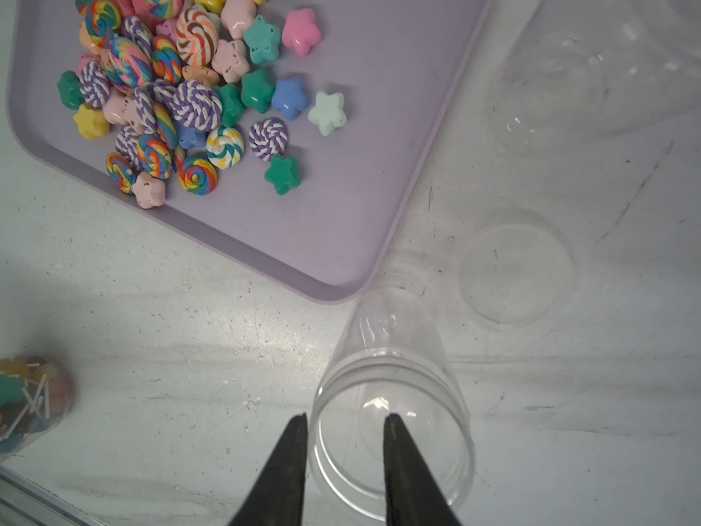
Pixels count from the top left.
Query: At what distance from the camera does pixel 575,103 appear? Tell me briefly.
Result: 169 mm, roughly.
Query: At what distance from the camera does pixel 110,144 appear? Tell me briefly.
Result: 221 mm, roughly.
Query: At what distance from the camera does pixel 139,490 appear? Tell me briefly.
Result: 270 mm, roughly.
Query: At what distance from the camera does pixel 17,264 appear? Tell me briefly.
Result: 257 mm, roughly.
Query: At what distance from the camera does pixel 464,177 appear? Tell me briefly.
Result: 185 mm, roughly.
Query: At what distance from the camera does pixel 604,256 appear? Tell me briefly.
Result: 178 mm, roughly.
Query: Quick one: depth of pixel 341,285? Answer in a sentence.
Result: It's 207 mm away.
